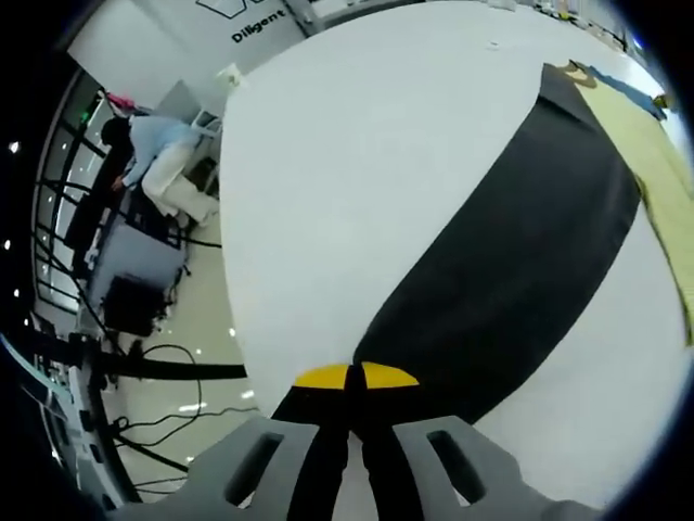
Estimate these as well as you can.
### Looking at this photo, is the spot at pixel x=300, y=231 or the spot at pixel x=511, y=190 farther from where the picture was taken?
The spot at pixel x=300, y=231

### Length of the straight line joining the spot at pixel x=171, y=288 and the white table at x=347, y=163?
Approx. 204.2 cm

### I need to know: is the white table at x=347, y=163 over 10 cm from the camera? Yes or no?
Yes

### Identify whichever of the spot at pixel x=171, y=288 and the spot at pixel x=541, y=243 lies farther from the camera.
The spot at pixel x=171, y=288

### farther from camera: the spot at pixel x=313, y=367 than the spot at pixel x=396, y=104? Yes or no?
No

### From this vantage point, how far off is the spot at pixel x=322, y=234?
Approx. 17.2 cm

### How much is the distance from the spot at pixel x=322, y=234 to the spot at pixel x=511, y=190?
Approx. 13.9 cm

